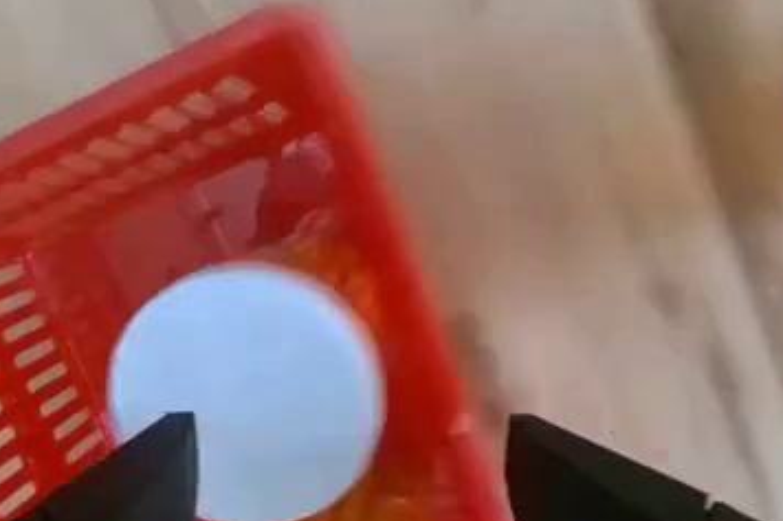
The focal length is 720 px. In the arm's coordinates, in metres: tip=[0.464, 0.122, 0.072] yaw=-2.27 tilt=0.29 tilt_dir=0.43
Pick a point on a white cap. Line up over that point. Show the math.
White cap: at (245, 350)
Where the gripper would land: (368, 427)
Offset right in the picture ≈ -0.020 m
Offset up in the picture ≈ 0.011 m
Picture right, in the arm's axes = (cos(yaw), sin(yaw)) = (cos(-2.27), sin(-2.27)) = (-0.644, -0.765)
Picture up, in the arm's axes = (-sin(yaw), cos(yaw)) = (0.765, -0.644)
Move = offset right * picture right + offset up * picture up = -0.020 * (-0.644, -0.765) + 0.011 * (0.765, -0.644) = (0.021, 0.008) m
New position = tip + move = (0.464, 0.122) + (0.021, 0.008) = (0.485, 0.130) m
Length of the move = sqrt(0.021^2 + 0.008^2) = 0.022 m
Already lined up (within 0.02 m)? 0.022 >= 0.02, so no
